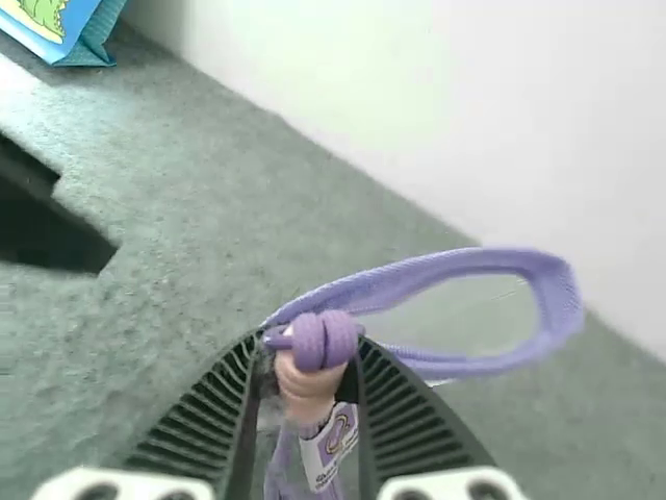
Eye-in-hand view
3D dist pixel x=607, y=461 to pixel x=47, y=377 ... 41 cm
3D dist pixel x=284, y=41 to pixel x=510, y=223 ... 32 cm
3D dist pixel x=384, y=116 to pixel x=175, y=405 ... 46 cm
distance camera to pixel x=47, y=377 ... 31 cm
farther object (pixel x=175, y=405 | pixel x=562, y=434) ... Pixel x=562, y=434
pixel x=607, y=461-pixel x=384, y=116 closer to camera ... Pixel x=607, y=461
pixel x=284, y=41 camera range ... 53 cm
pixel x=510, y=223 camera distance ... 51 cm
